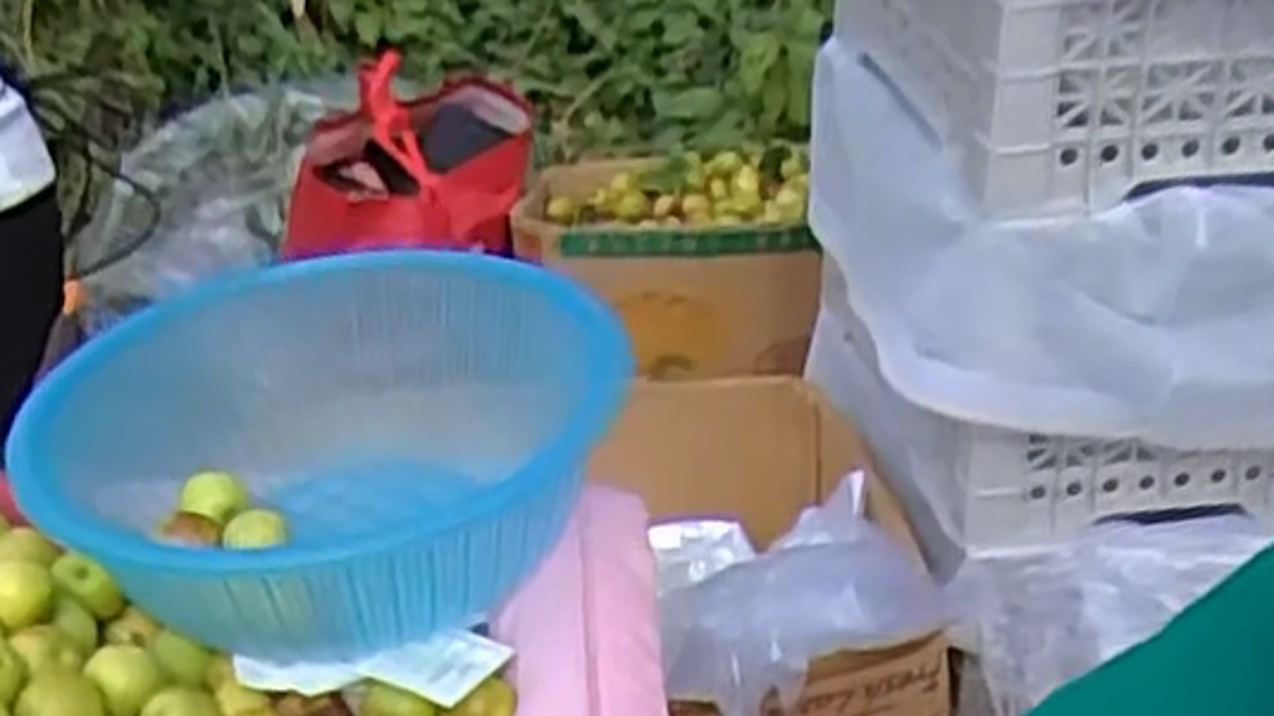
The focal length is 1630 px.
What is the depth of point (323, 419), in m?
0.71
